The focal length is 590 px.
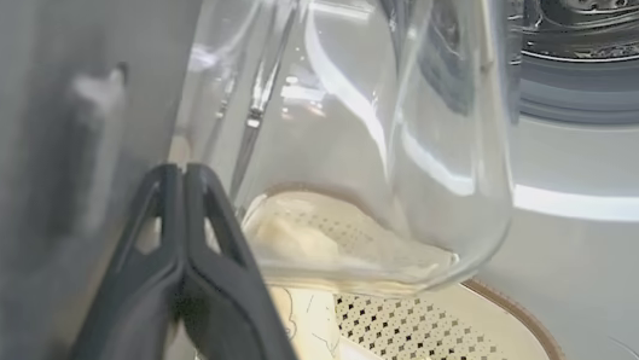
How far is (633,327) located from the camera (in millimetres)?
589

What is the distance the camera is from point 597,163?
52.3 cm

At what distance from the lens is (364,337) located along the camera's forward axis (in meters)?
0.66

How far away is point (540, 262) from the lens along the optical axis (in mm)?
574

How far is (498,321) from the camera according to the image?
0.59 meters

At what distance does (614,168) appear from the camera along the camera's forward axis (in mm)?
521
